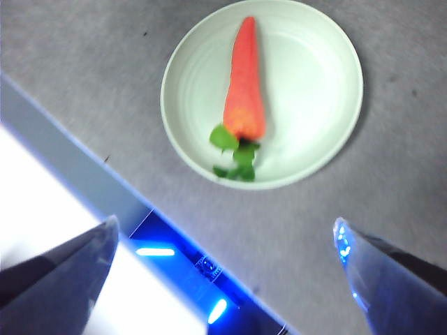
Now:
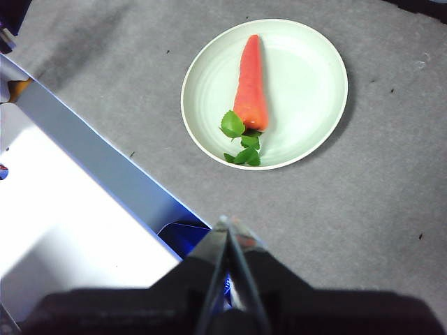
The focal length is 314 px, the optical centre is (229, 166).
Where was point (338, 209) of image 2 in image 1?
hidden
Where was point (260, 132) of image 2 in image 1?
[256, 142]
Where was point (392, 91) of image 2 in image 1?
[414, 93]
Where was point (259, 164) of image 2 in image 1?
[254, 178]
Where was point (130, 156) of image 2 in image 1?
[105, 161]
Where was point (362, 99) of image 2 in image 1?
[378, 102]
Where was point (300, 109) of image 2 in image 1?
[303, 111]
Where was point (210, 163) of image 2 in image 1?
[197, 174]
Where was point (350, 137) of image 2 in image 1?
[361, 148]
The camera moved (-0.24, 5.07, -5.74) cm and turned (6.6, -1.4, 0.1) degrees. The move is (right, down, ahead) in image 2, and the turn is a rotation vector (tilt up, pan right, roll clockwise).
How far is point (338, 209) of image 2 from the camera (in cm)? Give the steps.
Same point in image 1: hidden, so can't triangulate
Depth by eye ≈ 34.4 cm
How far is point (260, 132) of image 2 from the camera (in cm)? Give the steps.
Same point in image 1: (256, 142)
Lens distortion: small
Without the rotation = (256, 142) rotated by (-6.6, 1.4, -0.1) degrees = (264, 178)
Shift in y = 178 - 132 = 46 px
Pixels from centre = 178 - 166 = 12 px
Depth = (focal length · move down - pixels from centre · move ahead) / shift = (314 · 5.07 - 12 · (-5.74)) / 46 = (1591.98 - (-68.88)) / 46 = 1660.86 / 46 = 36.1 cm
